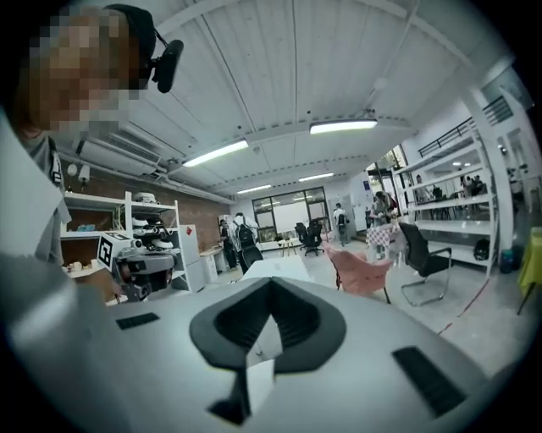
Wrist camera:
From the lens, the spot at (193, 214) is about 3.33 meters away.
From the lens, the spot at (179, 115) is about 1.17 meters away.
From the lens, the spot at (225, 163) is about 2.77 meters away.
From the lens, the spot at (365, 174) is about 4.23 meters away.
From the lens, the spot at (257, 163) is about 3.08 meters away.
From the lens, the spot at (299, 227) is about 4.16 meters away.
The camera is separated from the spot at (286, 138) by 2.20 meters.
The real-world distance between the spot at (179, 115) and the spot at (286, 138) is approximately 1.79 meters.
